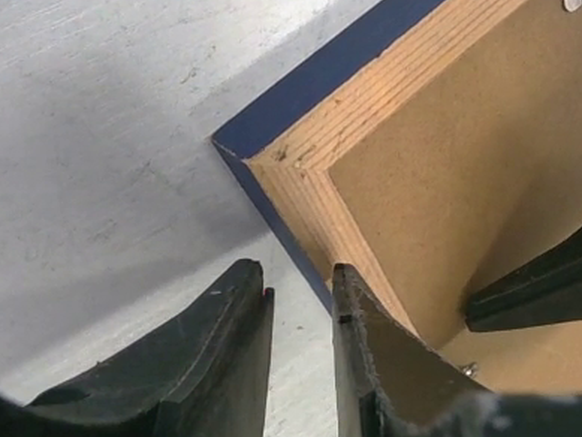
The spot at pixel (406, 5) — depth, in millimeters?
Estimated at 152 mm.
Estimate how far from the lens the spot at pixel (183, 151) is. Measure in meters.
Looks like 0.145 m.
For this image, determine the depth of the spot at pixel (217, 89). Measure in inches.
5.7 in.
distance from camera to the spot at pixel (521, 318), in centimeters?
Somewhere near 19.5 cm.
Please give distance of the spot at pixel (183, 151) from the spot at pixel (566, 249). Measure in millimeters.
Somewhere around 107 mm.
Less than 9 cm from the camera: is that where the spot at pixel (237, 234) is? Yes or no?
No.
